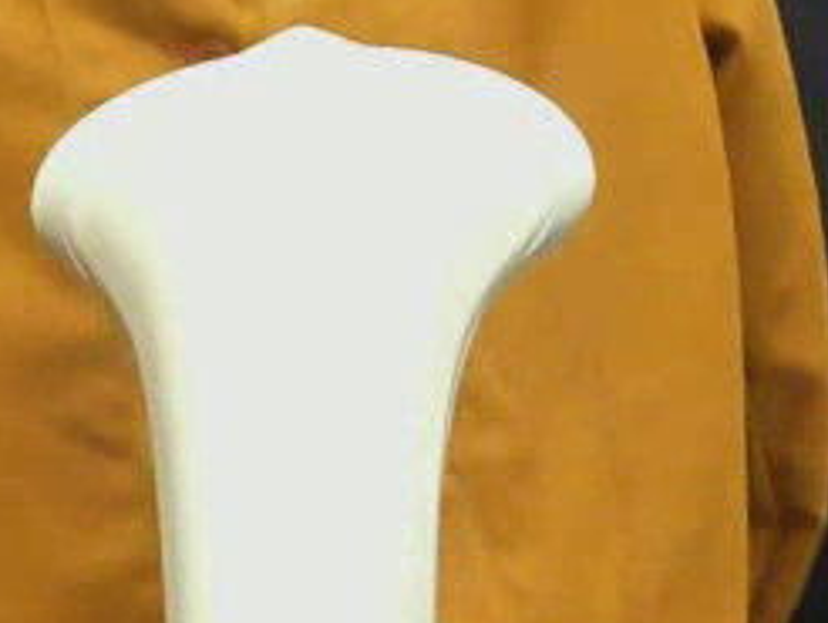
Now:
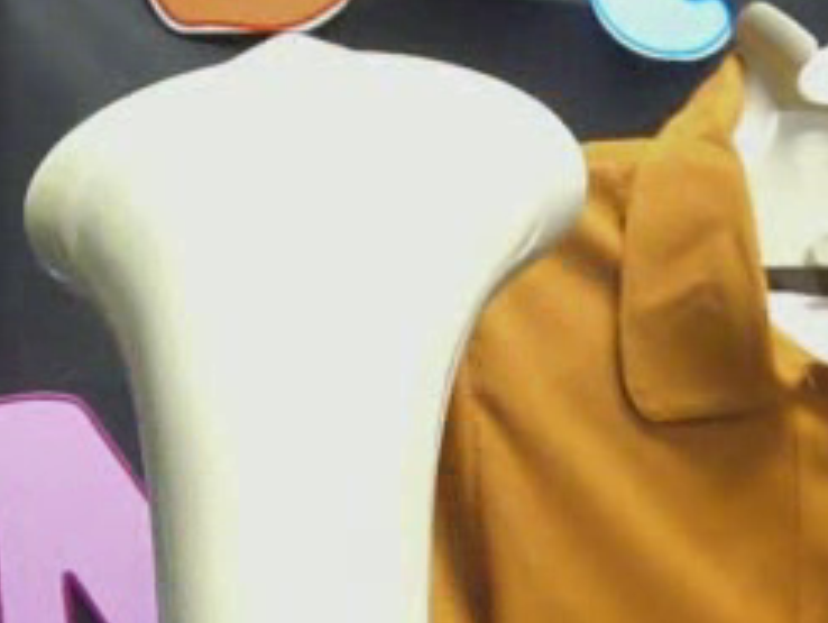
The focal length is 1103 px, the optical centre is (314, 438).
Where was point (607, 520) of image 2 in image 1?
out of view
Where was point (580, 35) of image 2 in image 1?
out of view
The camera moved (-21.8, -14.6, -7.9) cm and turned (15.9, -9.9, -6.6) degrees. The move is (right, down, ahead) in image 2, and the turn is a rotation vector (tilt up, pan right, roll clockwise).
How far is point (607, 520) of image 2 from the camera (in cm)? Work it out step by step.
In image 1: out of view, so can't triangulate
Depth ≈ 40.7 cm
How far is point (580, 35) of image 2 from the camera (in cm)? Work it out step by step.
In image 1: out of view, so can't triangulate
Depth ≈ 98.2 cm
